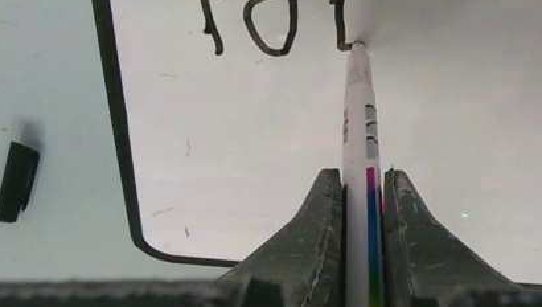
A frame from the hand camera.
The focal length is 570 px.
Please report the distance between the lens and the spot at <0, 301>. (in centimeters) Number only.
3.8

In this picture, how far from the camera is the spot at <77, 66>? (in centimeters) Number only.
33.0

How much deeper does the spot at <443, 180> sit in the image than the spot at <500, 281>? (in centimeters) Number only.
16.8

